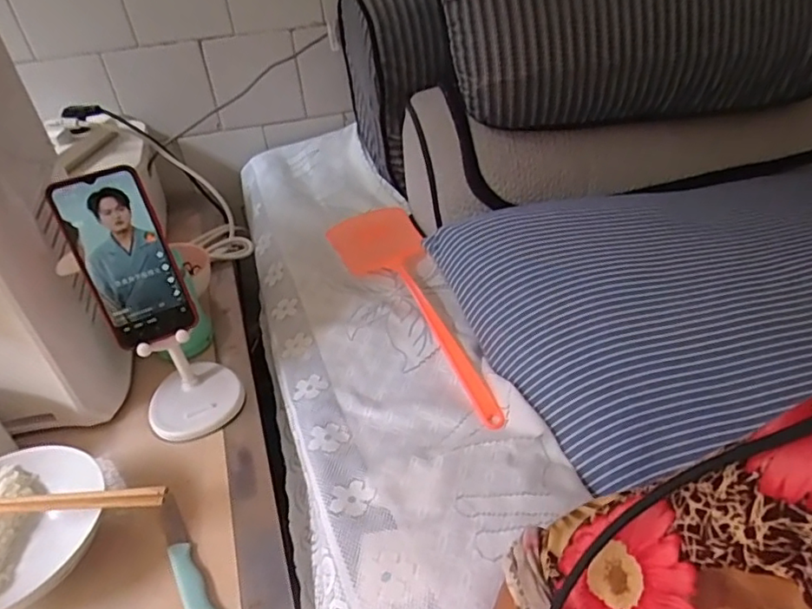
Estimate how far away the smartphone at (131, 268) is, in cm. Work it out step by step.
Opposite edges: (87, 174), (161, 339)
Actual size parallel to the image plane ≈ 16.9 cm
Apparent size = √((161 − 87)² + (339 − 174)²) = 181 px
Focal length ≈ 550 px
Distance = focal length × actual size / apparent size = 550 × 16.9 / 181 = 51.4 cm
